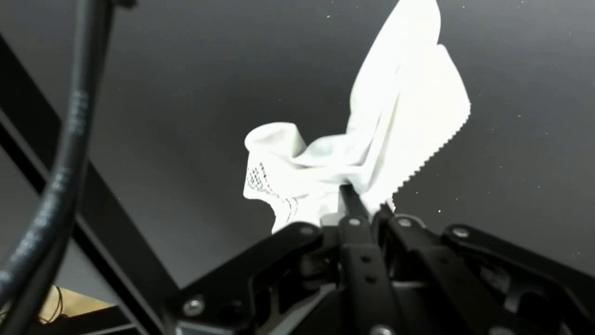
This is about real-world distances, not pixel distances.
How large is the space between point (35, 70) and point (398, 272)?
0.464 metres

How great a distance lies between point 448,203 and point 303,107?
0.204m

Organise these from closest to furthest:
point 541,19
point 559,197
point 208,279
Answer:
point 208,279 → point 541,19 → point 559,197

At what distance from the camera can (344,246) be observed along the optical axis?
107mm

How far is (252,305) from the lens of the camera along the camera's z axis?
87 millimetres

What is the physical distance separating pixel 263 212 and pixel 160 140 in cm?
15.4

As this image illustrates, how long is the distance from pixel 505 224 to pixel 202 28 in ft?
1.342

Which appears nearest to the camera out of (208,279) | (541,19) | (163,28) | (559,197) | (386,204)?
(208,279)

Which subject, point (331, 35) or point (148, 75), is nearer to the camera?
point (331, 35)

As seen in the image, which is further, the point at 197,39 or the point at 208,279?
the point at 197,39

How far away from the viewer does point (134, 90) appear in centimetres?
39.1

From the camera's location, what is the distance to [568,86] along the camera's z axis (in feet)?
1.101

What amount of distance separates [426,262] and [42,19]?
0.459 metres

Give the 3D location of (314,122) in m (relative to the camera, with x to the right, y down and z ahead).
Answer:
(0.016, -0.052, 0.382)

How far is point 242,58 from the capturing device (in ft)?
1.191

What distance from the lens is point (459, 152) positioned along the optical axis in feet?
1.229

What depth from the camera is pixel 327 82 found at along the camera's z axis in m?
0.363

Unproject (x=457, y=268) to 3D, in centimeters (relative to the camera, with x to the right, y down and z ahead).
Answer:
(4.4, 2.8, 9.4)

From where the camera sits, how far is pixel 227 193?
1.417 ft

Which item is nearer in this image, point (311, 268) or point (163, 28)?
point (311, 268)

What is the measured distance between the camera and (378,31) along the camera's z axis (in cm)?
33.8

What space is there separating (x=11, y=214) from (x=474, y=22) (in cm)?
63.1

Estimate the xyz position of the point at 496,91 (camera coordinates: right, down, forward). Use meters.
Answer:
(0.199, -0.078, 0.345)
